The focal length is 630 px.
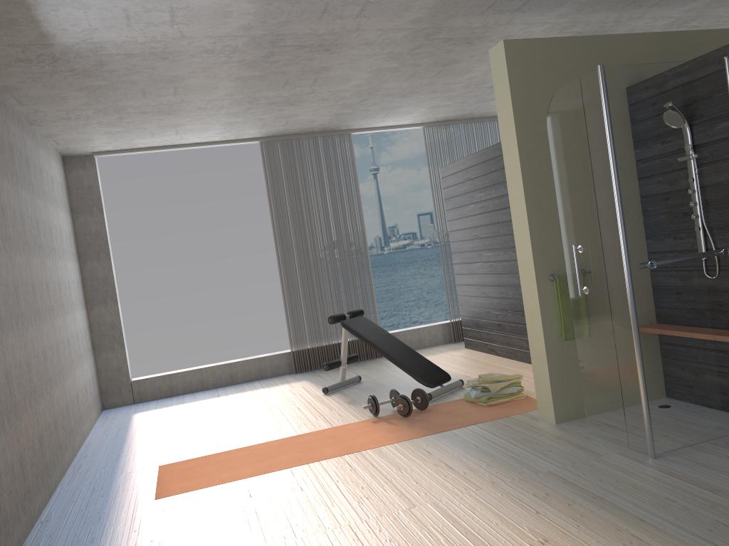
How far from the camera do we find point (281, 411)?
221 inches

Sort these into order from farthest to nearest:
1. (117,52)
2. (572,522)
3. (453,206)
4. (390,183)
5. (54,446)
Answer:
(390,183), (453,206), (54,446), (117,52), (572,522)

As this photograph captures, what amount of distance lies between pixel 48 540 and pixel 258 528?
1202 millimetres

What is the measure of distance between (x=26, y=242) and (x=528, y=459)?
372 cm

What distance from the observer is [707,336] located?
3419 mm

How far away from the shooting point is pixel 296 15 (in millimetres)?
3812

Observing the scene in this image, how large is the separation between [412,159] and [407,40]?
107 feet

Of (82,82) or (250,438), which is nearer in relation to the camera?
(82,82)

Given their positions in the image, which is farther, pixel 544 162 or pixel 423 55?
pixel 423 55

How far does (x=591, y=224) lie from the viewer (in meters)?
3.50

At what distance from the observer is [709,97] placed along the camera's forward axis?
3.44 meters

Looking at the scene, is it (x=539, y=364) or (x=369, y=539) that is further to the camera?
(x=539, y=364)

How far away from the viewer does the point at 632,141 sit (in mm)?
3296

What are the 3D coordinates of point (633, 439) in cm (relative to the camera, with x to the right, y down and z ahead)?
(146, 91, 343)

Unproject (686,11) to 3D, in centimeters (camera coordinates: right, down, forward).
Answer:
(246, -200, 482)

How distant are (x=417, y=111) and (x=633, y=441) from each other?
4.63 metres

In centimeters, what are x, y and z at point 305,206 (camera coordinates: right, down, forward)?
(-70, -78, 741)

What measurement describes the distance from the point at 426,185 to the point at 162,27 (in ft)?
110

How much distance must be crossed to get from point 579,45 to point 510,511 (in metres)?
3.01

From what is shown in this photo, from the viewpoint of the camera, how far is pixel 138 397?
695 centimetres

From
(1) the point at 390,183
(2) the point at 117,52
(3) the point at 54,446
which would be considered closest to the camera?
(2) the point at 117,52

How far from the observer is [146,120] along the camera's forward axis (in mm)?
5740

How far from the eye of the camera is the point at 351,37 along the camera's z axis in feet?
14.2
